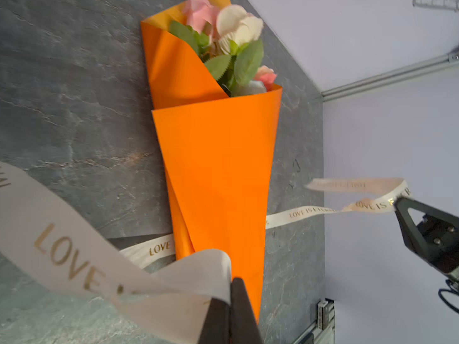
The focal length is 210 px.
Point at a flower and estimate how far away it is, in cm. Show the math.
Position in the image: (201, 13)
Opposite edges: (185, 3), (215, 23)
Size in the image = √((215 − 185)² + (23 − 3)²) = 36 px
Actual size ≈ 5.2 cm
Depth = focal length × actual size / size in the image = 210 × 5.2 / 36 = 30.3 cm
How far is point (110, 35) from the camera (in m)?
0.238
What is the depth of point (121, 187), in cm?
23.7
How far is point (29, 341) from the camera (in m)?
0.175
